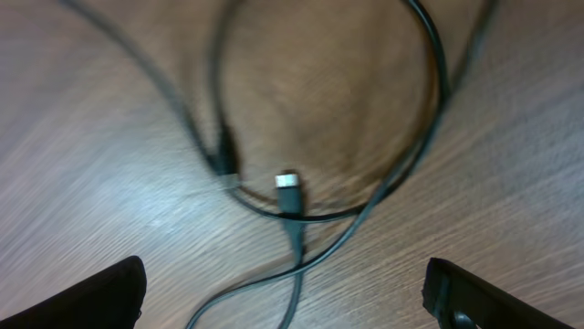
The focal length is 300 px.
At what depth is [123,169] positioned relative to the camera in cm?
16.6

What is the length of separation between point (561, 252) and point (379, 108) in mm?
107

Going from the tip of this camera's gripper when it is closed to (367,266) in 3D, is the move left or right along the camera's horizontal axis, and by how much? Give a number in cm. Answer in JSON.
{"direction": "right", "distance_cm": 4.1}

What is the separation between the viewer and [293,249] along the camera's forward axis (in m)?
0.159

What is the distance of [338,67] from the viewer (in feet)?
0.438

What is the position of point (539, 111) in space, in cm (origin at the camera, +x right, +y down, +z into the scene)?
(10.6, -2.2, 12.3)

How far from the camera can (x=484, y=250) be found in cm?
14.1

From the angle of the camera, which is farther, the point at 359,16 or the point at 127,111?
the point at 127,111

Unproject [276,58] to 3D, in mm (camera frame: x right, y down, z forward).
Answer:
(-6, -49, 138)

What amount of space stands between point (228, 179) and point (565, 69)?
15.5cm

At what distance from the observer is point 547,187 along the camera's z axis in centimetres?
13.0

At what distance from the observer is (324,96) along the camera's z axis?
0.138 m

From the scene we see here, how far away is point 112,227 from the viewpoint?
0.177m

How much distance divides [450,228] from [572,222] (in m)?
0.051

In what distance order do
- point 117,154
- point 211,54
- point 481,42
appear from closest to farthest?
point 481,42 < point 211,54 < point 117,154

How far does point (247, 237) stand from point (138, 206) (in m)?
0.067

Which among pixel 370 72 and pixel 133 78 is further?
pixel 133 78

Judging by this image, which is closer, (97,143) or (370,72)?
(370,72)

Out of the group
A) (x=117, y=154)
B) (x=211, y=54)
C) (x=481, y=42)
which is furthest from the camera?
(x=117, y=154)

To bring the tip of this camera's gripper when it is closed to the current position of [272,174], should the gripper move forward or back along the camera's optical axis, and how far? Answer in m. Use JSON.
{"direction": "forward", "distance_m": 0.056}

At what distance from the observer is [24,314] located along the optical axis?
0.059 meters

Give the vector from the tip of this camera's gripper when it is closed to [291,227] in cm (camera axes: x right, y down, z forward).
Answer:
(0.1, -0.2, 6.1)

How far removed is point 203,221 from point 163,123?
0.057 metres

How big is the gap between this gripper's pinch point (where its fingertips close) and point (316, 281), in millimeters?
74

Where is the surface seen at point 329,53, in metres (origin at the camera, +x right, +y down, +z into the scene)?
(0.018, -0.049, 0.133)

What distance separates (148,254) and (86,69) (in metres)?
0.109

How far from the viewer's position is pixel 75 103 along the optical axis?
162 mm
